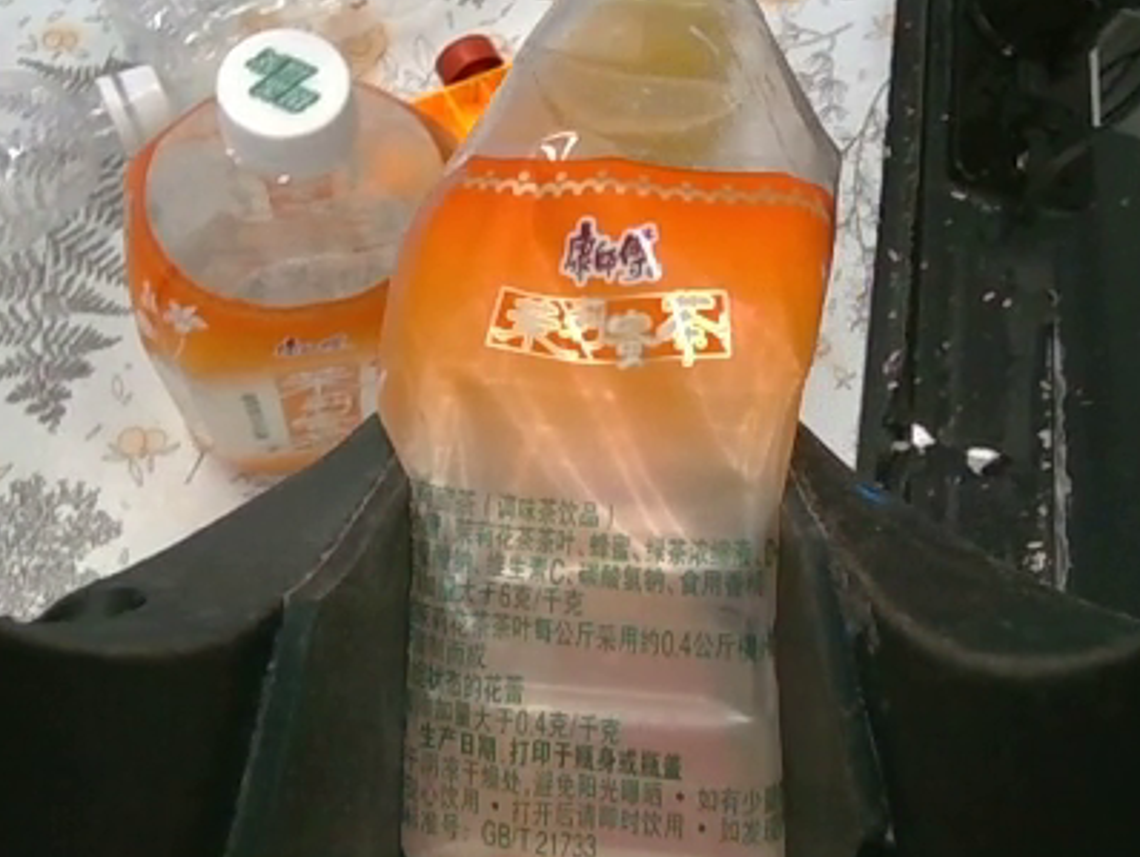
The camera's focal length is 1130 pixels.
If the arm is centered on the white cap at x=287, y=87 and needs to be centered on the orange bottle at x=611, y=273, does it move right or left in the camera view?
right
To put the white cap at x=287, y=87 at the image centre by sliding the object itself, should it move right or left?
right
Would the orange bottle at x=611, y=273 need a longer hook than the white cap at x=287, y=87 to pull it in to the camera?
no
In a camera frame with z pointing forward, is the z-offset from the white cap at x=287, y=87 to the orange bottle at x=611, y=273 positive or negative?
negative
